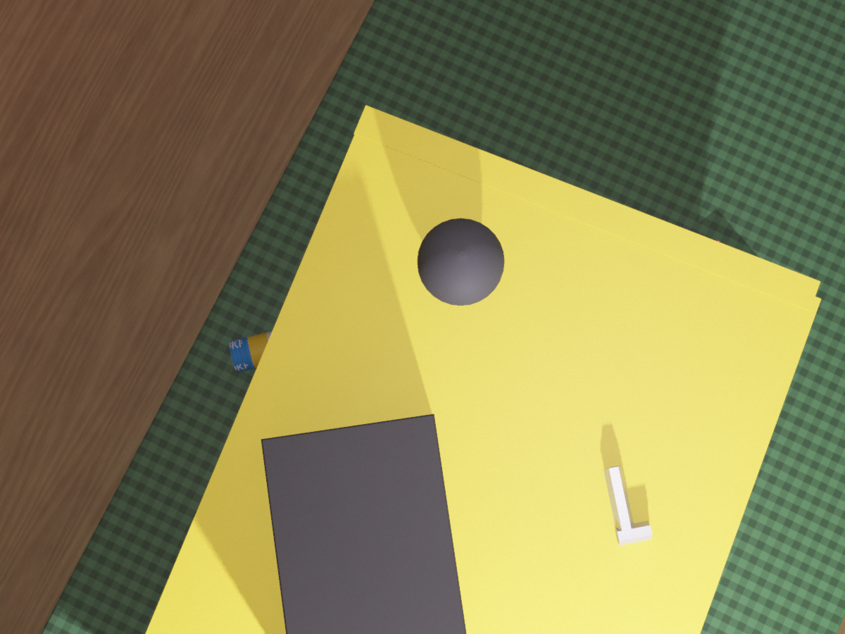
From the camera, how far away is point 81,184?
173.1 centimetres

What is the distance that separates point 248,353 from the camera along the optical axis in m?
1.07

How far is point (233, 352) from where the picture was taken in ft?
3.50

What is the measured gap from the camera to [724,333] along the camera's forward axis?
27.38 inches

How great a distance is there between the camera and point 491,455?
0.69 m

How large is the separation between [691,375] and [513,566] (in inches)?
5.26

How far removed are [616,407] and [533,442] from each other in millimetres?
47

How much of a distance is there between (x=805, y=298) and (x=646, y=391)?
0.10 metres

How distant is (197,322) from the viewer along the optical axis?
5.595 ft

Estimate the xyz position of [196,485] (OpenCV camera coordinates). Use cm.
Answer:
(-18.1, 13.5, 107.7)

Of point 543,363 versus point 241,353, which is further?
point 241,353

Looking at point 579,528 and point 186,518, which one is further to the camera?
point 186,518

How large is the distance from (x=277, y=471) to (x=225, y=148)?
1.14 m

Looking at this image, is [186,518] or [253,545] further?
[186,518]

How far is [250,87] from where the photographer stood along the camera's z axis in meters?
1.75

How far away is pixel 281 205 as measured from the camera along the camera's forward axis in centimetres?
110.9

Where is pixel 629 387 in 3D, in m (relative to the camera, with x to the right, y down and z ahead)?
(0.107, 0.036, 0.692)
